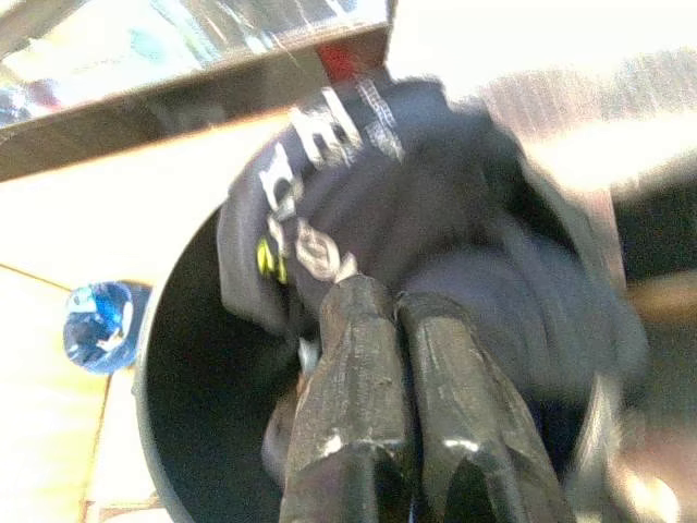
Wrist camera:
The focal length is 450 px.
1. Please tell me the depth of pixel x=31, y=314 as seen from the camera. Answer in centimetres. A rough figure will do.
82 cm.
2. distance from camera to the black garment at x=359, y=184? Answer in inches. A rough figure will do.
9 in.
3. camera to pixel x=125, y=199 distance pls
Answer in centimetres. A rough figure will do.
68 cm.
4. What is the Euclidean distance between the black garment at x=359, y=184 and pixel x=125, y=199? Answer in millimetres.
576 mm.
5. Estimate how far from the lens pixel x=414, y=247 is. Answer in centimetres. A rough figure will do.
23 cm.
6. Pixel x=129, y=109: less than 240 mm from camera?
No.
